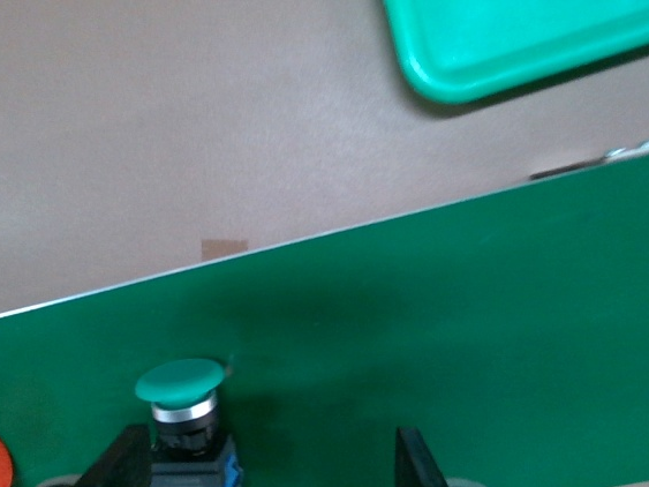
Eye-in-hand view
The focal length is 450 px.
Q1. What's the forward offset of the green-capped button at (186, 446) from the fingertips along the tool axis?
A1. About 1 inch.

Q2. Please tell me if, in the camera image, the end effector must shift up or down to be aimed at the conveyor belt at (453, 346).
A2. Up.

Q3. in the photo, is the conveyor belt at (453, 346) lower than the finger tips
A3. No.

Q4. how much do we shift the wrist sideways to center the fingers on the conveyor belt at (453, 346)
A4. Right 3 inches.

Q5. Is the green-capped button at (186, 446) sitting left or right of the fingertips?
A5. Left.

